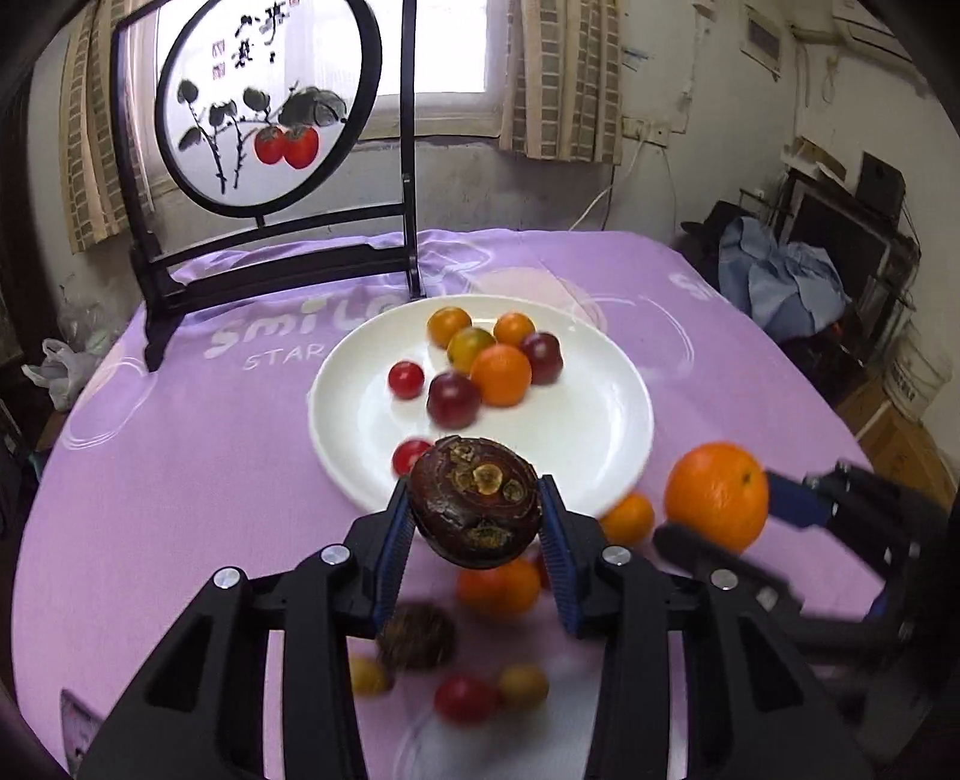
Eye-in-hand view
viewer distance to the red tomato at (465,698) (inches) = 5.1
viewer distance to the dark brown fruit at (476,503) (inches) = 3.9
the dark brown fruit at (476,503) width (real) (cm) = 3.8
